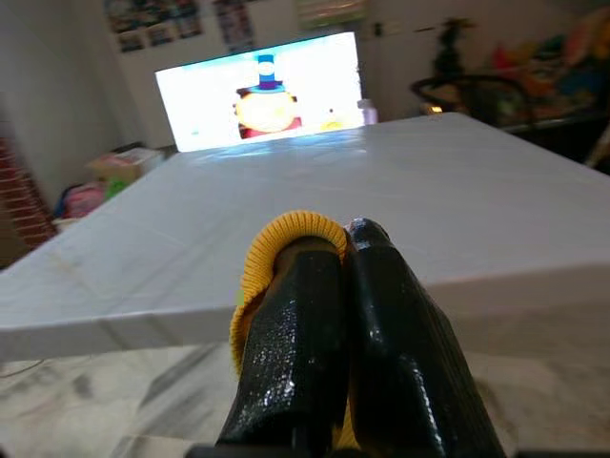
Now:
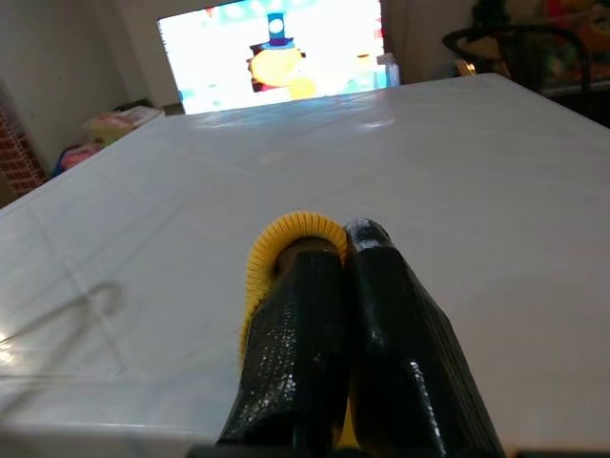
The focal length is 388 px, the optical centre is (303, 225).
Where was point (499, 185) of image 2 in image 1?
[468, 176]
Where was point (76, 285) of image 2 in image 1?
[194, 248]
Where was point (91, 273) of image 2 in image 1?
[200, 241]
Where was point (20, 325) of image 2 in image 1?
[169, 268]
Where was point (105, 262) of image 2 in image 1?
[206, 236]
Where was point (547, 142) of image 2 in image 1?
[497, 152]
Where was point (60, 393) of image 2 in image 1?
[224, 289]
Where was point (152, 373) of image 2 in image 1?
hidden
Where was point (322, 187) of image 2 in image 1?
[348, 186]
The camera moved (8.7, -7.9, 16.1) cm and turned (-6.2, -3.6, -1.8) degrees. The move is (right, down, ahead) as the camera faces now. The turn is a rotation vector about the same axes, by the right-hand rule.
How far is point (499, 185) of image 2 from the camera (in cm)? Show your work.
In image 1: (468, 176)
Lens distortion: small
Corrected for the turn = (468, 176) rotated by (6.2, 3.6, 1.8) degrees = (503, 136)
Parallax in y = 136 - 185 = -49 px
Pixels from centre = 136 - 225 = -89 px
Depth = (focal length * move down - pixels from centre * move ahead) / parallax = (388 * (-7.9) - (-89) * 16.1) / (-49) = (-3065.2 - (-1432.9)) / (-49) = -1632.3 / (-49) = 33.3 cm
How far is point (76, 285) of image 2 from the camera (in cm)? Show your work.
In image 1: (194, 248)
Lens distortion: small
Corrected for the turn = (194, 248) rotated by (6.2, 3.6, 1.8) degrees = (220, 203)
Parallax in x = 220 - 76 = 144 px
Pixels from centre = 220 - 303 = -83 px
Depth = (focal length * move right - pixels from centre * move ahead) / parallax = (388 * 8.7 - (-83) * 16.1) / 144 = (3375.6 - (-1336.3)) / 144 = 4711.9 / 144 = 32.7 cm
